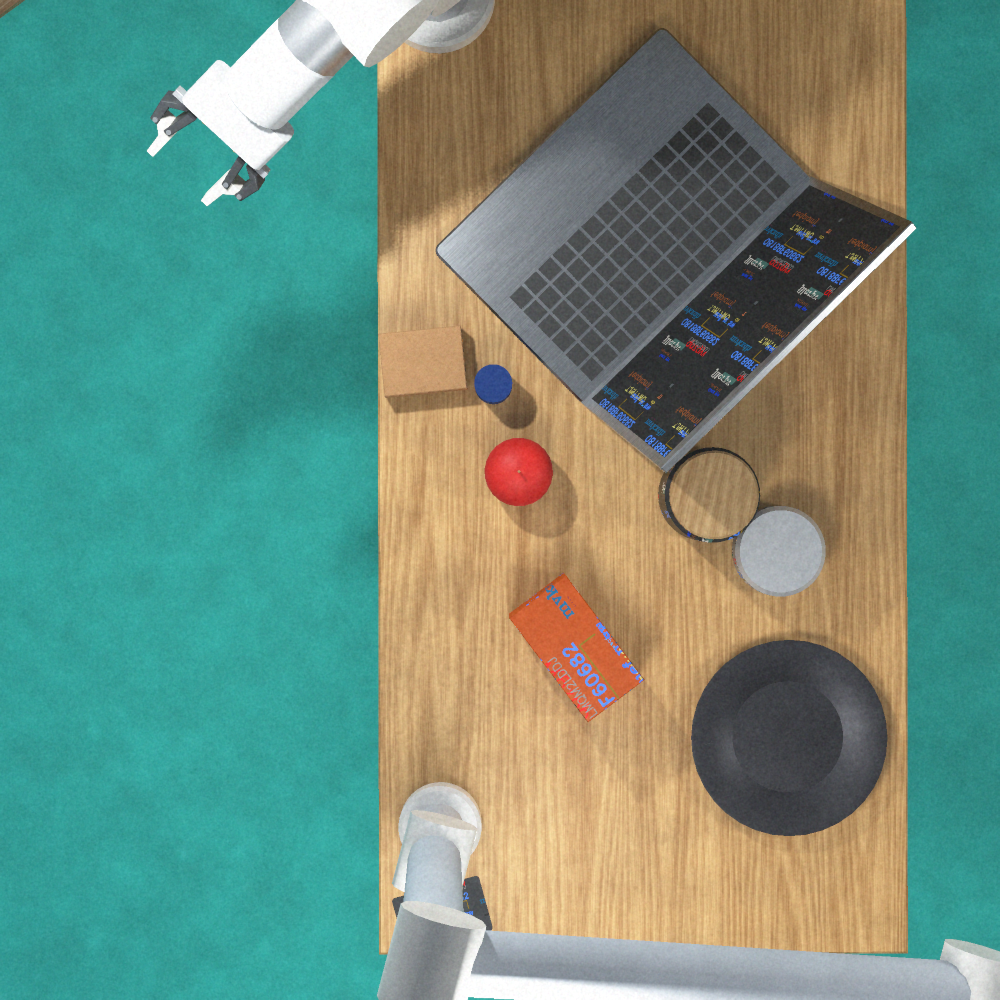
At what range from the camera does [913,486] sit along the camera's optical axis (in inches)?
111.64

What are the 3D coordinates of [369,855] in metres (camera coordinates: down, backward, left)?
(0.481, -2.836, 0.176)

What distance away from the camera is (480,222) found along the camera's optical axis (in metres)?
1.984

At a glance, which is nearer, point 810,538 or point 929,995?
point 929,995

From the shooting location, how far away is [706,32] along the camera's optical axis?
1.996 meters

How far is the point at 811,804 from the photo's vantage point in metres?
1.986

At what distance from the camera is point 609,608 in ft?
6.550

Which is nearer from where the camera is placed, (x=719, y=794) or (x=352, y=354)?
(x=719, y=794)

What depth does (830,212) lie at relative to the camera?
6.294 ft

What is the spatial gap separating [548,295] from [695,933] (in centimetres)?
62.2

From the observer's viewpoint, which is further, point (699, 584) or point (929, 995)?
point (699, 584)

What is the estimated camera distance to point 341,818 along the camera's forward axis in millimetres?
2836

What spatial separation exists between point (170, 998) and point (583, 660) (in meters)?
1.174

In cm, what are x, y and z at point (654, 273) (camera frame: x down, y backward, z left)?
(-21.4, -198.4, -14.6)

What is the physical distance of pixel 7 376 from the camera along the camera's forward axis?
2.836 metres

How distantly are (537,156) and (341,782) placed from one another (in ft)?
3.723

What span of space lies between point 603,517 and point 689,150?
0.356 meters

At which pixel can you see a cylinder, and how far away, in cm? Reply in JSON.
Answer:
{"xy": [493, 384], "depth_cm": 195.4}
